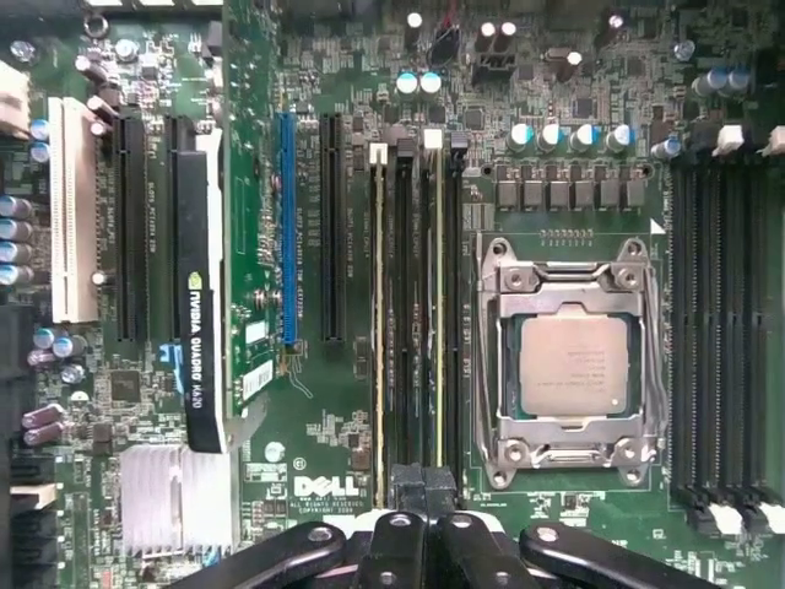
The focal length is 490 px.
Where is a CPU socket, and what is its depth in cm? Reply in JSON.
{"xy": [570, 395], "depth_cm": 19.4}
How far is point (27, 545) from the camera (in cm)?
19.1
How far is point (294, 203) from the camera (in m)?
0.197
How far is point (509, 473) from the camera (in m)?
0.200
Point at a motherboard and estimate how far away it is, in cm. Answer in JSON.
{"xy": [325, 244], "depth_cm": 19.5}
